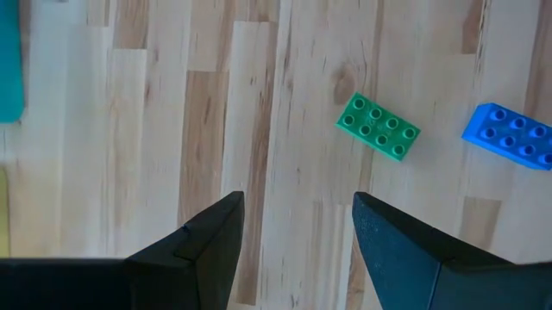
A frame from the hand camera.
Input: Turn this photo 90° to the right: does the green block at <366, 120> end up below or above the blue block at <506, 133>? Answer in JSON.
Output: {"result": "above"}
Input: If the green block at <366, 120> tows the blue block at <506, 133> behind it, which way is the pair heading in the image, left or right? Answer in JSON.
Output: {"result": "left"}
